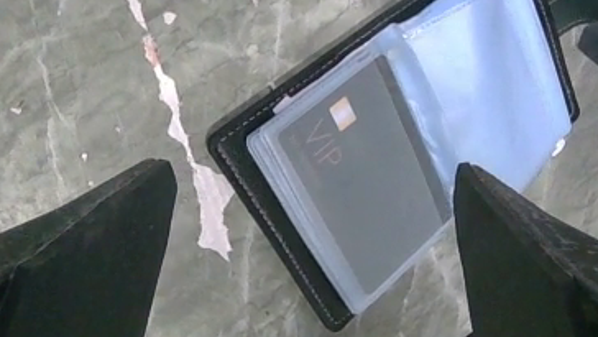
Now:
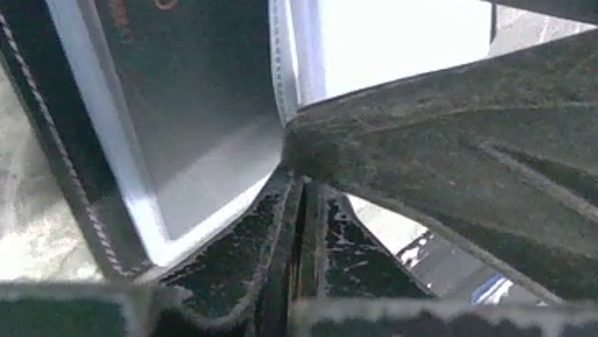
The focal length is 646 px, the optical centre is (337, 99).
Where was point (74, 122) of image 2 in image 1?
[282, 207]
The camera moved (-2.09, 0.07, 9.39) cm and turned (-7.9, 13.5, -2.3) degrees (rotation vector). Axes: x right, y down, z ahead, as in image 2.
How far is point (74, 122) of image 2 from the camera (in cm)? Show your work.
Match in image 1: (282, 207)
Lens distortion: small
Corrected for the turn = (282, 207) rotated by (7.9, -13.5, 2.3) degrees = (121, 114)
Parallax in x = 121 - 74 = 47 px
Pixels from centre = 121 - 337 = -216 px
Depth = (focal length * move right - pixels from centre * move ahead) / parallax = (646 * (-2.09) - (-216) * 9.39) / 47 = (-1350.14 - (-2028.24)) / 47 = 678.1 / 47 = 14.4 cm
